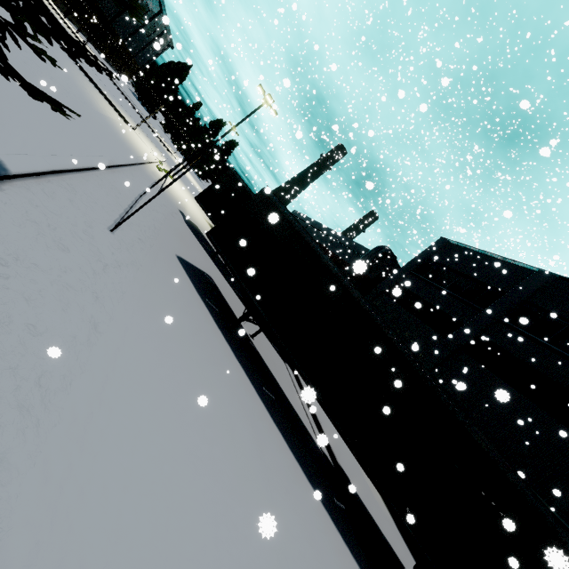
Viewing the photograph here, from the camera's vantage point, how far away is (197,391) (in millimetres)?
5609

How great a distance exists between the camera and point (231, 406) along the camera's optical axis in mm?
6391

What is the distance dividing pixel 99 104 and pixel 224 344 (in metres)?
17.5

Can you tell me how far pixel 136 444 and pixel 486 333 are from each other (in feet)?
62.2

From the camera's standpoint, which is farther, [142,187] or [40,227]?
[142,187]

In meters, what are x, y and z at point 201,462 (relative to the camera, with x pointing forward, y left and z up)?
(4.35, 1.27, -2.72)

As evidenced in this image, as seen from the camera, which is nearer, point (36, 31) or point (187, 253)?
point (36, 31)

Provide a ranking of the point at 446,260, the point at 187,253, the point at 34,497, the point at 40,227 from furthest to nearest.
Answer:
the point at 446,260, the point at 187,253, the point at 40,227, the point at 34,497

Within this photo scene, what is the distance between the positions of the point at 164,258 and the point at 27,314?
603cm

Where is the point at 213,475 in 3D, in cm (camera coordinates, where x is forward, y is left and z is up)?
(440, 109, -295)

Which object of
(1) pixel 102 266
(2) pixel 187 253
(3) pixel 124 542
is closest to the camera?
(3) pixel 124 542

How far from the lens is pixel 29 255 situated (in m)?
3.95

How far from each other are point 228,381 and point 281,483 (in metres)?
2.48

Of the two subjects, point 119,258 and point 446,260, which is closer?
point 119,258

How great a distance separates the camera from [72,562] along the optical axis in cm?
230

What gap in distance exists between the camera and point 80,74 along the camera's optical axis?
18266 millimetres

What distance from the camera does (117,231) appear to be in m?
7.07

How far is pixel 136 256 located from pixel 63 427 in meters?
4.93

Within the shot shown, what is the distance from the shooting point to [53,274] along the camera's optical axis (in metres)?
4.13

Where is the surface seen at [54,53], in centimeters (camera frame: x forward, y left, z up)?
(1535, 1240, 1245)

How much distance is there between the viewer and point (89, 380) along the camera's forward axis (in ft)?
11.8

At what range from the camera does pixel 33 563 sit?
2.10 meters

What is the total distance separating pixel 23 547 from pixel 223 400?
422 centimetres
